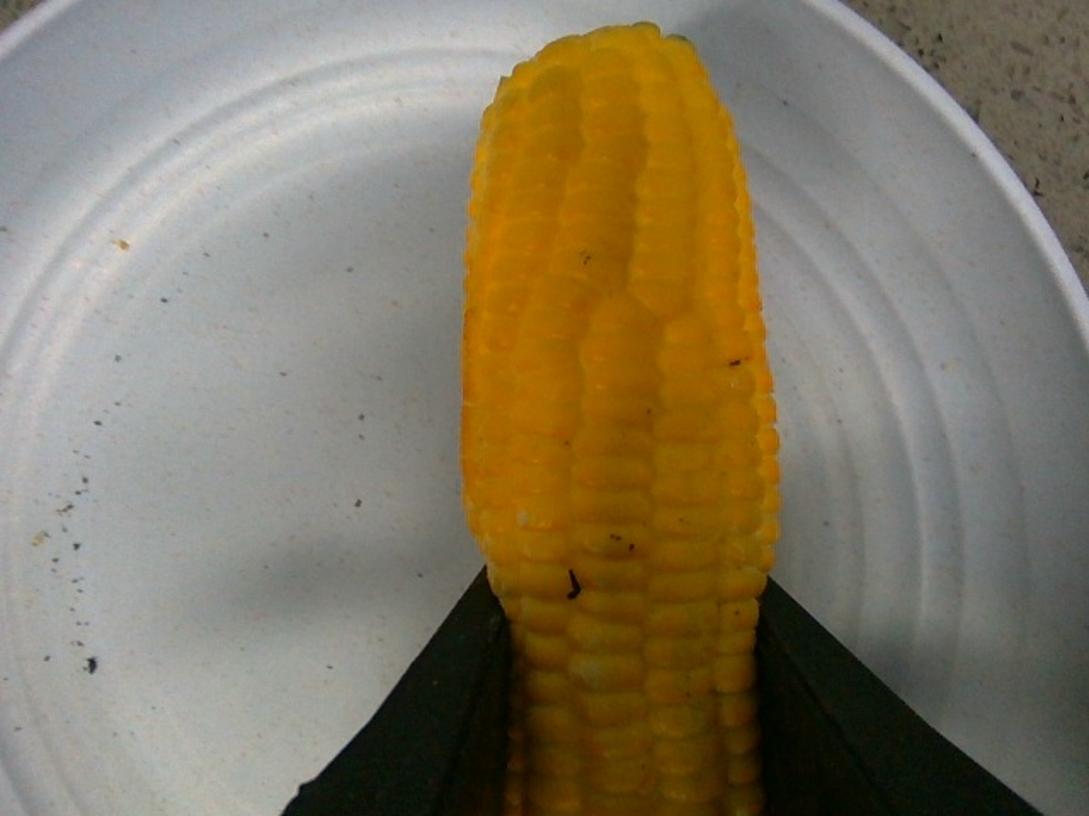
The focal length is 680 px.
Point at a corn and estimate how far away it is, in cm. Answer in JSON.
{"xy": [621, 442], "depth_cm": 7.8}
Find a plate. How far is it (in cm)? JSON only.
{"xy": [235, 548], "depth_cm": 13.2}
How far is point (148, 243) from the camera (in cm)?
13.2
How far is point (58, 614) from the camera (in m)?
0.135
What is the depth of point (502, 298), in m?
0.084
